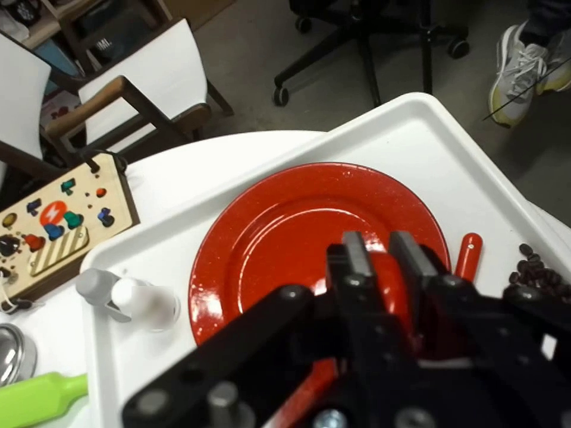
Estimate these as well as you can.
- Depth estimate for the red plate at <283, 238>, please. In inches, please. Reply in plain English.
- Seen from the camera, the red plate at <283, 238> lies at a depth of 18.9 inches.
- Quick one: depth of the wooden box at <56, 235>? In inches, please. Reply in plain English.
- The camera is separated from the wooden box at <56, 235> by 22.8 inches.
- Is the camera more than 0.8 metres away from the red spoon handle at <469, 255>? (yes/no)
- no
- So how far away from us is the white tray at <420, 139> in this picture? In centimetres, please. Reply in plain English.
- From where the picture was taken, the white tray at <420, 139> is about 50.4 centimetres away.
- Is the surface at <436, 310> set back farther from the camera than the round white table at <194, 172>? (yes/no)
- no
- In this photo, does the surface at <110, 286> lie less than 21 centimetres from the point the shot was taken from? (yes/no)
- no
